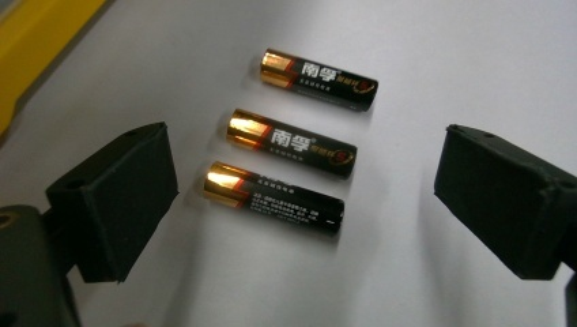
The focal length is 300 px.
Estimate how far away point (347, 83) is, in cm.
12.1
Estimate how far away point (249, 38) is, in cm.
14.0
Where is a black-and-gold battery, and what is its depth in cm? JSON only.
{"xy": [261, 134], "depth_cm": 11.1}
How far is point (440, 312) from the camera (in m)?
0.103
